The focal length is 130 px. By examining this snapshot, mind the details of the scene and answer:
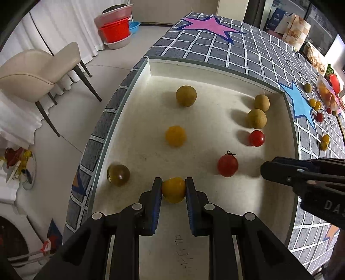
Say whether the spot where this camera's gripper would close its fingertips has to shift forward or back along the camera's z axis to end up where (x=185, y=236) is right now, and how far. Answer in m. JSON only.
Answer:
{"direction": "back", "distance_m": 0.018}

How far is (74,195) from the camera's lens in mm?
127

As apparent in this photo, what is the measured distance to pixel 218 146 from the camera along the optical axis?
0.468 ft

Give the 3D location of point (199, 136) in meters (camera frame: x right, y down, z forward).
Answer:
(0.028, -0.012, 0.147)

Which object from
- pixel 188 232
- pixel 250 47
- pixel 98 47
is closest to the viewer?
pixel 188 232

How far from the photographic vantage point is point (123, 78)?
2.962ft

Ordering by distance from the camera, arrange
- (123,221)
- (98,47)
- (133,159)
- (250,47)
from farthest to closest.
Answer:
1. (98,47)
2. (250,47)
3. (133,159)
4. (123,221)

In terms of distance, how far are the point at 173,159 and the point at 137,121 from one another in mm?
64

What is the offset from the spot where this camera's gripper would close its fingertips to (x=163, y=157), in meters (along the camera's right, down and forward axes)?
(-0.010, -0.024, 0.009)

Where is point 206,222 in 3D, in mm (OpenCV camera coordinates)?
(19, 46, 69)

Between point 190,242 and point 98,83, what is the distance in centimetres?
120.4

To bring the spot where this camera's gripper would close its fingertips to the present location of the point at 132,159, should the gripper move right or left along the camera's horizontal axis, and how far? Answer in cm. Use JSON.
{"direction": "left", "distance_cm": 4.4}

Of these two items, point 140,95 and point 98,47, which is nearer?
point 140,95

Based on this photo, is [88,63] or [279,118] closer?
[279,118]

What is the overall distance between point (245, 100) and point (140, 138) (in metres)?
0.156

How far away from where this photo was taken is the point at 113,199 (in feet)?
0.404

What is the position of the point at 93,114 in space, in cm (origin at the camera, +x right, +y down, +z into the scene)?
(-57.2, -23.0, 80.3)

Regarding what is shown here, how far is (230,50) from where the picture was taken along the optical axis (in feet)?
0.698

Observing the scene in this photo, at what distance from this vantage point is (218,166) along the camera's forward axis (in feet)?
0.407

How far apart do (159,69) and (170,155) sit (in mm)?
125

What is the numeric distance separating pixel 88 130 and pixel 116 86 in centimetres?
39.3

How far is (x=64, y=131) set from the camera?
30.31 inches

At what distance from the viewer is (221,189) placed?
0.128m

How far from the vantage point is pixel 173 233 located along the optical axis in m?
0.113

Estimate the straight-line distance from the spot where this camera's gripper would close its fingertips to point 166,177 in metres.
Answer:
0.009

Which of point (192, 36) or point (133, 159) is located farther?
point (192, 36)

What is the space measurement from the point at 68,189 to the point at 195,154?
914mm
